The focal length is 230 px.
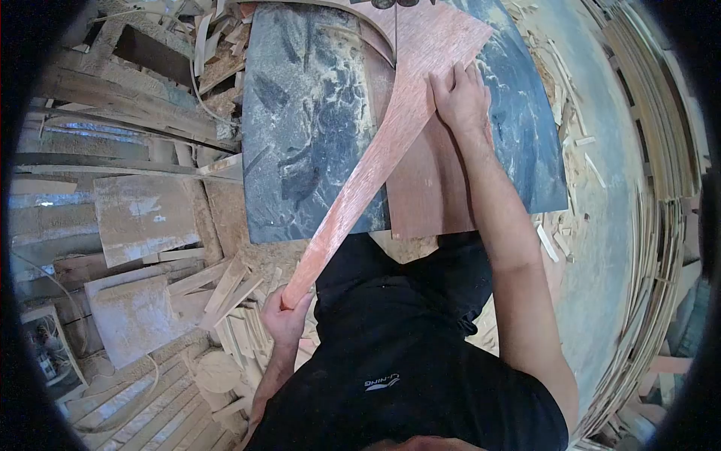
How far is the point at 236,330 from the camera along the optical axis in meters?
1.093

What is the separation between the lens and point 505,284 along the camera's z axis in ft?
0.884

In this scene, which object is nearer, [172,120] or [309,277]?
[309,277]

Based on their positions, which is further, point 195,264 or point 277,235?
point 195,264

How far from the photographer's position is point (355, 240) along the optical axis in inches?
24.67

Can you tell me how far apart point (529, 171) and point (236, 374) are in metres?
1.839

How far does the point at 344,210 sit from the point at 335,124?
16.9 cm

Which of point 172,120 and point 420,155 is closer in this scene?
point 420,155

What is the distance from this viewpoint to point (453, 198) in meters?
0.378

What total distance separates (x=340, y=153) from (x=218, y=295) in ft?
3.663

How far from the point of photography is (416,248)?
42.42 inches

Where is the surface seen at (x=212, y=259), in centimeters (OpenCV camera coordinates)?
(-88.9, 19.1, 114.0)

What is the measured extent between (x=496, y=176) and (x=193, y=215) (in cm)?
141.8

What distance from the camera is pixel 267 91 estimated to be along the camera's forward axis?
1.350 ft

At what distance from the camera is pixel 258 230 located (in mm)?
443

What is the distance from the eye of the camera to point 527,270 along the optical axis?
0.255 m

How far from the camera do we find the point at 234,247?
115.8 cm

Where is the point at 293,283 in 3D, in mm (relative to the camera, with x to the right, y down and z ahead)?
(-130, 104, 405)

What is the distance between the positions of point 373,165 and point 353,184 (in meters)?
0.045

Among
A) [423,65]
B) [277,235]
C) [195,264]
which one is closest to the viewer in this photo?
[423,65]

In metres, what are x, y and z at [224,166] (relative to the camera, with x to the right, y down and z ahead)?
(-0.391, -0.168, 0.548)

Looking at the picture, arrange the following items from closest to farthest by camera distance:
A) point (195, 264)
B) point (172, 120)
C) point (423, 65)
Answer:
point (423, 65)
point (172, 120)
point (195, 264)

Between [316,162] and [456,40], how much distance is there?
0.382 meters
